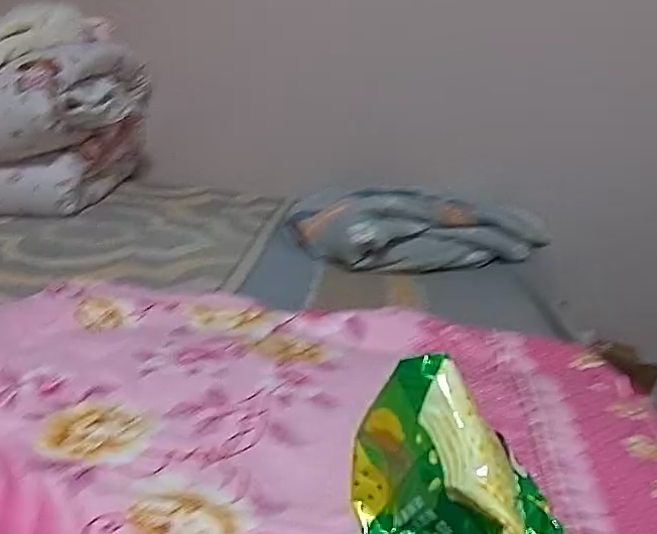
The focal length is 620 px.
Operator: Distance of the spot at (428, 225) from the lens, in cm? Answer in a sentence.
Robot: Looking through the camera, the spot at (428, 225) is about 127.8 cm away.
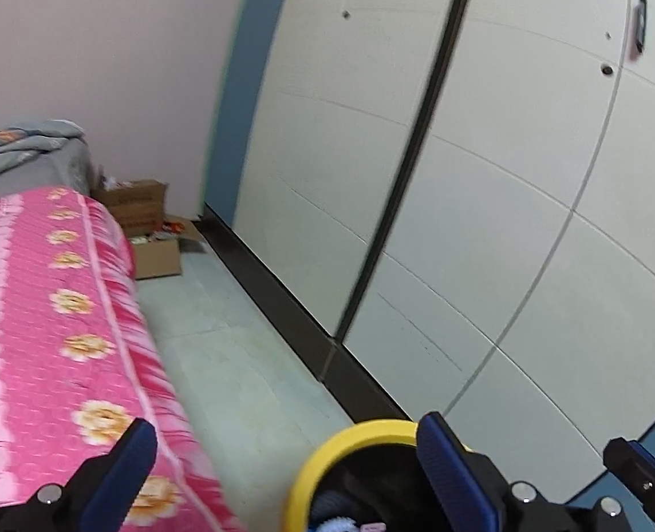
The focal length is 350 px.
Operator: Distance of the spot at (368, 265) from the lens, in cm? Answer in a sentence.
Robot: Looking through the camera, the spot at (368, 265) is about 92.3 cm away.
